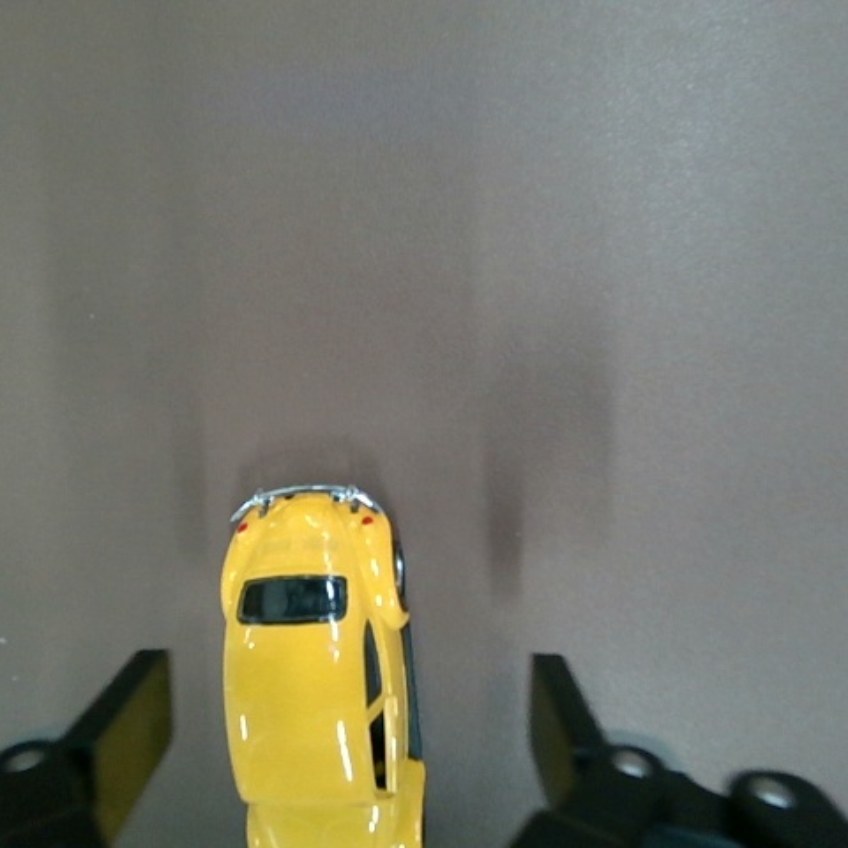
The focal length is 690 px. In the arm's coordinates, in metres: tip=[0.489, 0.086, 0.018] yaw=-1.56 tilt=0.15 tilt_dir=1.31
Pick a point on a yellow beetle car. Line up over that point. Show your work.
Yellow beetle car: at (320, 696)
Spot straight below the gripper: (356, 675)
Gap right in the image ≈ -0.006 m
Gap up in the image ≈ 0.000 m
Image right, in the arm's axes = (cos(yaw), sin(yaw)) = (cos(-1.56), sin(-1.56)) = (0.011, -1.000)
Image up, in the arm's axes = (-sin(yaw), cos(yaw)) = (1.000, 0.011)
Move = gap right × image right + gap up × image up = -0.006 × (0.011, -1.000) + 0.000 × (1.000, 0.011) = (0.000, 0.006) m
New position = tip + move = (0.489, 0.086) + (0.000, 0.006) = (0.489, 0.092) m
Length of the move = √(0.000² + 0.006²) = 0.006 m
Lined up already (within 0.02 m)? 0.006 < 0.02, so yes
